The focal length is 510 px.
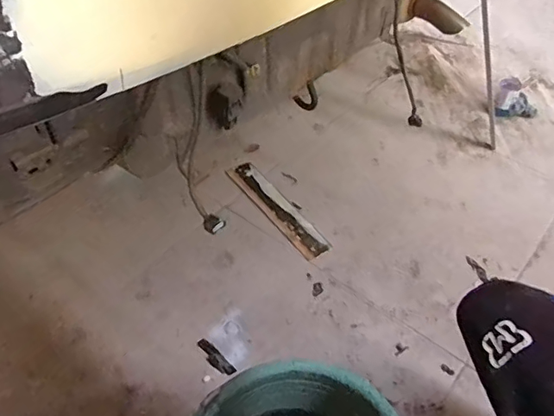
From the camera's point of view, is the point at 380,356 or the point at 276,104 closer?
the point at 276,104

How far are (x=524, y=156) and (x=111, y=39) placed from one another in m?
1.210

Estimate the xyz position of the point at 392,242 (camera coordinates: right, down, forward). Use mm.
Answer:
(247, 75, 1082)

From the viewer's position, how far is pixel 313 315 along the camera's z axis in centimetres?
96.4

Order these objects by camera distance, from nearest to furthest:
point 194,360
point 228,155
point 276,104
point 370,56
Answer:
point 276,104
point 194,360
point 228,155
point 370,56

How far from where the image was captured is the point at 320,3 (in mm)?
456

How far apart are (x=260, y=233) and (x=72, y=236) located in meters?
0.390

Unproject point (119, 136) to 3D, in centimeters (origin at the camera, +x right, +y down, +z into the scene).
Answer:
(-18.2, -8.2, 58.2)

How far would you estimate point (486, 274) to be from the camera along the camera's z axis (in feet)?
3.359

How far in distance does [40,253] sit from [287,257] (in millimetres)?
499

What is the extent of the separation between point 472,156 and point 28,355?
107.5 cm

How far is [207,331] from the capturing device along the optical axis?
3.037 ft

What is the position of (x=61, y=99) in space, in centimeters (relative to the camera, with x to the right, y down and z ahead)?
(-14.6, -7.4, 34.4)

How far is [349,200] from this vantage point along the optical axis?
3.794 ft

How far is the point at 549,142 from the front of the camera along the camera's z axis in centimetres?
133.9

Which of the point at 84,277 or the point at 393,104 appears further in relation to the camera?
the point at 393,104

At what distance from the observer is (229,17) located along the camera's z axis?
0.399 metres

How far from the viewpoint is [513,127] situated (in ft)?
4.384

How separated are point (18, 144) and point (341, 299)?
659 mm

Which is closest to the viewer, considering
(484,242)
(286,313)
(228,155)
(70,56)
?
(70,56)

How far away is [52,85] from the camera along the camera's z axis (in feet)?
1.084

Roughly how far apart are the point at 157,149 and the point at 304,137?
2.320 feet

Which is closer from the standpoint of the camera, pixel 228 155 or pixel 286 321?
pixel 286 321
